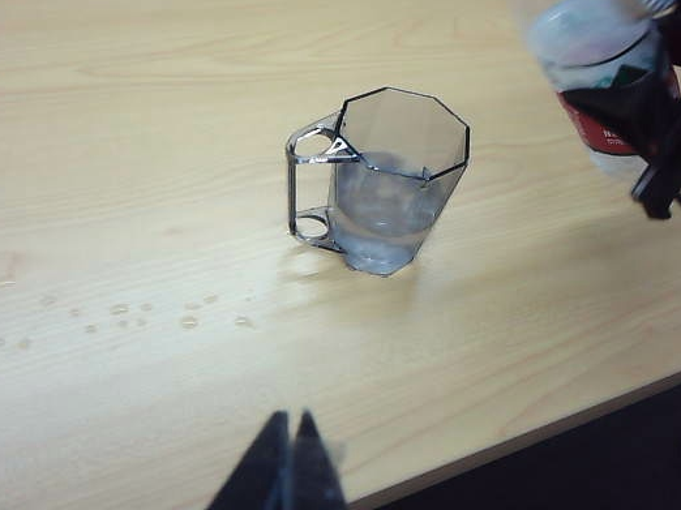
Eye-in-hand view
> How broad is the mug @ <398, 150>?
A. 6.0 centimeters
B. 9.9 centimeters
B
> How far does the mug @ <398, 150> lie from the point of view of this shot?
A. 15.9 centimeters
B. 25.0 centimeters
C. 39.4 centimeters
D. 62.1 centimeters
C
